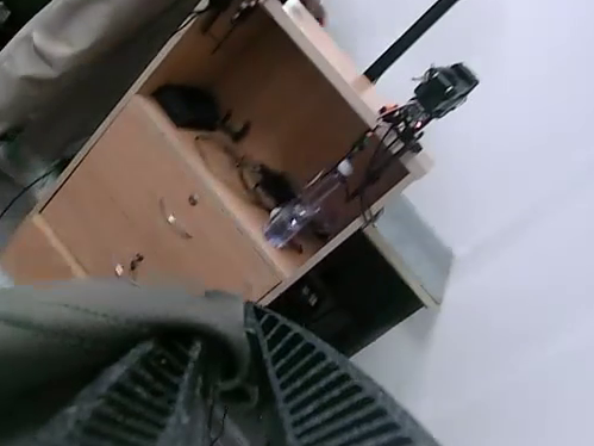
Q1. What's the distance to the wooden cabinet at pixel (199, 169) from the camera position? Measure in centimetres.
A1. 100 centimetres

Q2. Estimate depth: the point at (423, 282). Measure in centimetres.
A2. 120 centimetres

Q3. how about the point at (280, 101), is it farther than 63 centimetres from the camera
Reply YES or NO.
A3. YES

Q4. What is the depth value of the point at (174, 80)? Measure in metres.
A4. 1.05 metres

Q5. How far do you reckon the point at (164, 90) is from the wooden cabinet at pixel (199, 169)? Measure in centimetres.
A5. 18 centimetres

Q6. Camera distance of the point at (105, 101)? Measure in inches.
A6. 48 inches

